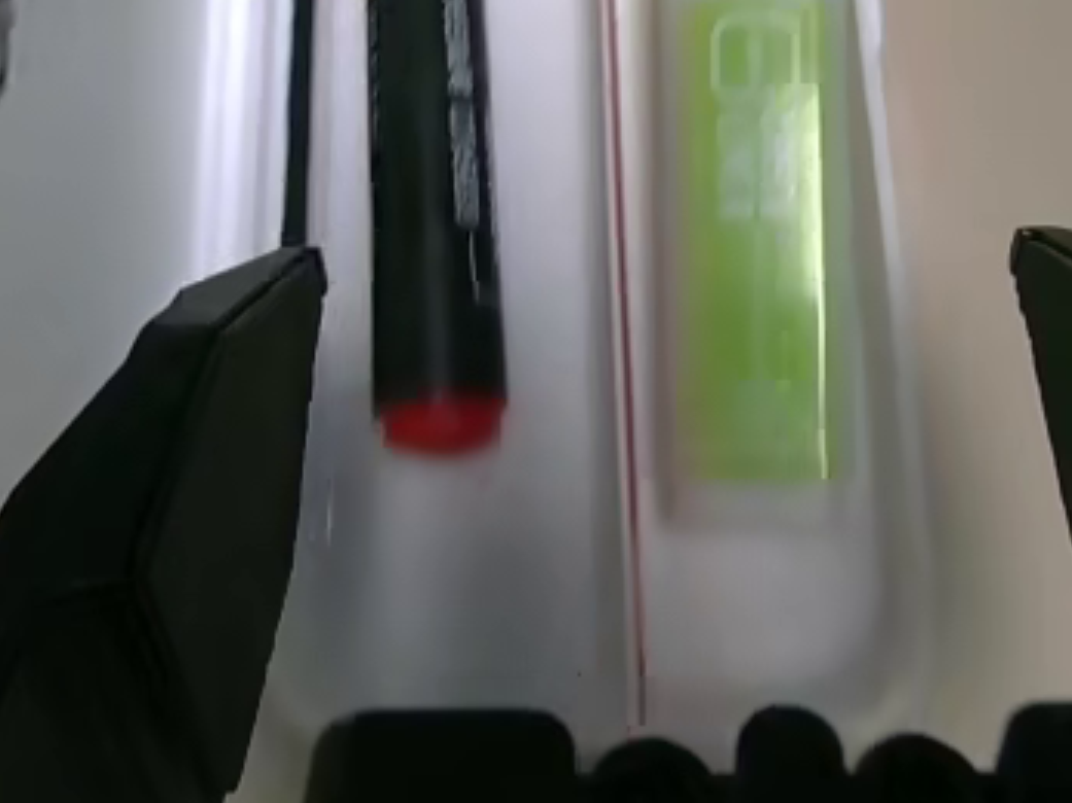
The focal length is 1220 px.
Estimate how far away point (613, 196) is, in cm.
17.9
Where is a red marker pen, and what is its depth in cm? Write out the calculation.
Position in the image: (437, 285)
Edges: (371, 71), (482, 67)
Size in the image = √((482 - 371)² + (71 - 67)²) = 111 px
Physical size ≈ 1.6 cm
Distance = focal length × physical size / size in the image = 1220 × 1.6 / 111 = 17.6 cm
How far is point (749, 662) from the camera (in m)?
0.159
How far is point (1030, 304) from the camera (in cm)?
11.8
